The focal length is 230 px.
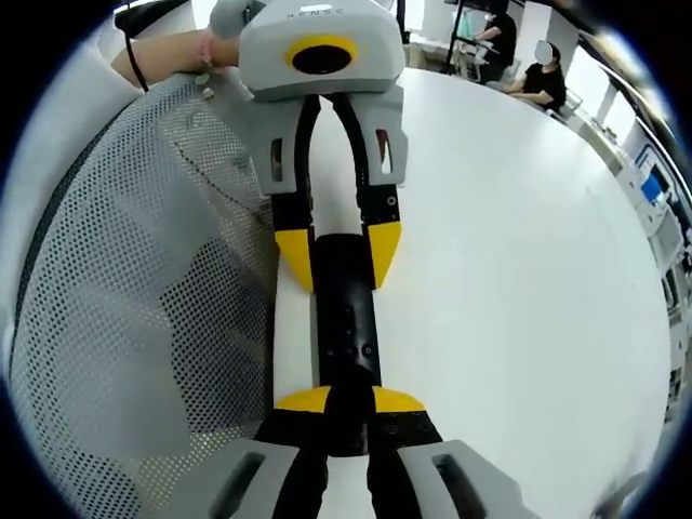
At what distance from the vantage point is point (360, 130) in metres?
0.11

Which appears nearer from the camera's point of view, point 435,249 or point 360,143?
point 360,143

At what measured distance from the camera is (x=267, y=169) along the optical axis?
0.384ft

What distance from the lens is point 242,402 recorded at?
0.433 ft

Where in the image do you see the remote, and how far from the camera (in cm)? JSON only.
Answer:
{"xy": [344, 315], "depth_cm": 14.2}

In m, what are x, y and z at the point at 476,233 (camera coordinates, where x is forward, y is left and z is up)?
(0.185, -0.120, 0.042)

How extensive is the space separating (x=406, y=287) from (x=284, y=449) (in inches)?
5.35

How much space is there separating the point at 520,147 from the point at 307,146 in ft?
1.27

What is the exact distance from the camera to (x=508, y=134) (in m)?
0.28

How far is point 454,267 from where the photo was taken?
171 mm

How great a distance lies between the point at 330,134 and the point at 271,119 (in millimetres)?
169

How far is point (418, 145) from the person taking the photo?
238mm

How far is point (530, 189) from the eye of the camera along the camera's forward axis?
215mm

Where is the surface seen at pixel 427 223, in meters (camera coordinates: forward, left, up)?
(0.188, -0.071, 0.048)

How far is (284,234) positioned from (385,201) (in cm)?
6.3

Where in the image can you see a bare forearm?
[173, 55]

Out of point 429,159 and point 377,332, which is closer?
point 377,332

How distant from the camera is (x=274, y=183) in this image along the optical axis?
12.1cm

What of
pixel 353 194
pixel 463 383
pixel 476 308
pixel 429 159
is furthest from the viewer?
pixel 429 159
